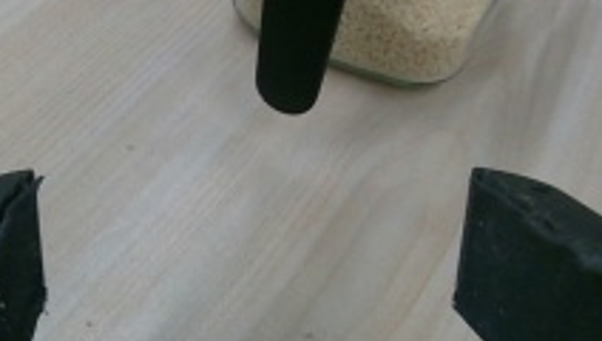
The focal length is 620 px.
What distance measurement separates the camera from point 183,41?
0.614 ft

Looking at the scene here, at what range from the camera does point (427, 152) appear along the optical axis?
0.17m

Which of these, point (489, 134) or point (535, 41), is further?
point (535, 41)

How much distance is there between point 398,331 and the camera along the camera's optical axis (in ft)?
0.47

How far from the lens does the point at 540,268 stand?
8.5 centimetres

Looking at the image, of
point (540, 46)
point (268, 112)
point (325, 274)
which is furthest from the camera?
point (540, 46)

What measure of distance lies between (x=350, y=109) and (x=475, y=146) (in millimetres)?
35

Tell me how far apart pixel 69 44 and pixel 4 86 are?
24 millimetres

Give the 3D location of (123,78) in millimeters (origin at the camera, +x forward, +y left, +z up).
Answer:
(175, 52, 27)

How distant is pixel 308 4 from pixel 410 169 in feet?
0.19

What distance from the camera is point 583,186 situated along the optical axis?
6.73 inches

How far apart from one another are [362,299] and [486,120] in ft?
0.22

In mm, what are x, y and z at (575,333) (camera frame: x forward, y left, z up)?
(79, -32, -19)

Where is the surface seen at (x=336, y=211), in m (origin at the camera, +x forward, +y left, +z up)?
(0.158, -0.008, -0.010)

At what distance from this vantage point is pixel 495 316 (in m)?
0.09

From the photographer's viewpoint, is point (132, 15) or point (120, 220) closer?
point (120, 220)

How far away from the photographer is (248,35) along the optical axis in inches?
7.52

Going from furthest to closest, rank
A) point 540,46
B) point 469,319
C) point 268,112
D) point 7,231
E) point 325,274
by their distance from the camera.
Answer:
1. point 540,46
2. point 268,112
3. point 325,274
4. point 469,319
5. point 7,231

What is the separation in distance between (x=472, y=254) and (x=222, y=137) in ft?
0.28

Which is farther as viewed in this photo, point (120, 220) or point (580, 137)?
point (580, 137)

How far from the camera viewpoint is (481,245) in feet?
0.32

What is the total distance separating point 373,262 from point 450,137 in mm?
46

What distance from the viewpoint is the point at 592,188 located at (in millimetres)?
171
